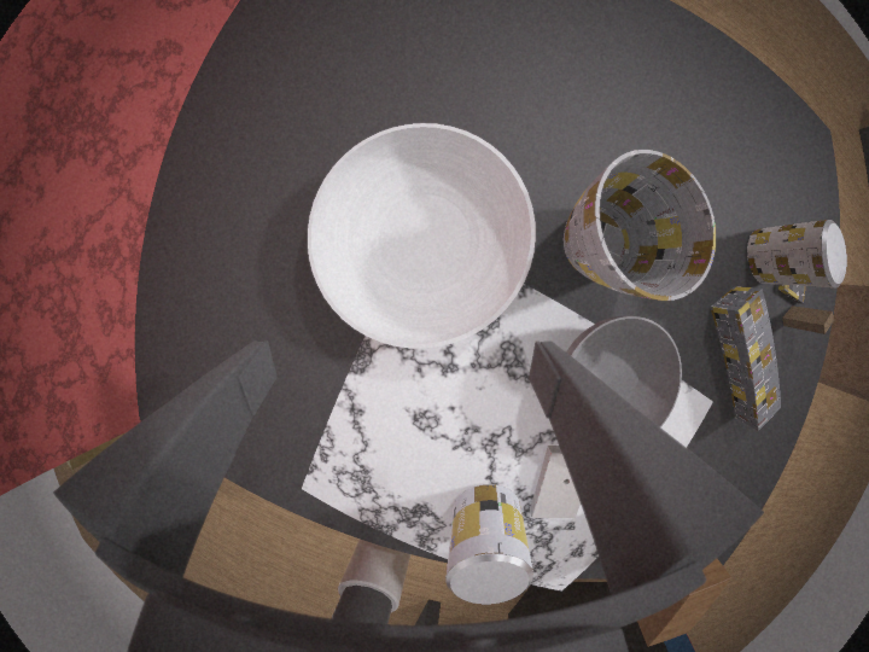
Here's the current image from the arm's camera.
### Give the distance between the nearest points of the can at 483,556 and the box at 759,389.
about 28.6 centimetres

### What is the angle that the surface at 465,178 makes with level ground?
about 31°

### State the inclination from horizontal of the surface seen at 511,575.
about 0°

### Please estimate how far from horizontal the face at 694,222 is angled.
about 88°

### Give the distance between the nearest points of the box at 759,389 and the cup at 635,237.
about 11.5 centimetres

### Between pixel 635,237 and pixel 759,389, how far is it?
about 22.8 centimetres

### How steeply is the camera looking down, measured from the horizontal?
about 81°

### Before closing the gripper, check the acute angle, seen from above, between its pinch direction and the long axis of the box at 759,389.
about 59°

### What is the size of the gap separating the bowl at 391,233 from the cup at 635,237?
about 2.7 centimetres

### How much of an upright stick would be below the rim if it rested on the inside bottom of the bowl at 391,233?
about 4.8 centimetres

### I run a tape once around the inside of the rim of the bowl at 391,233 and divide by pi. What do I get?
about 17.3 centimetres

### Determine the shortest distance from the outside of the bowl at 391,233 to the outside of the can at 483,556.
about 16.2 centimetres

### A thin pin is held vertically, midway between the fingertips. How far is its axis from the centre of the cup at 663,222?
about 16.3 centimetres

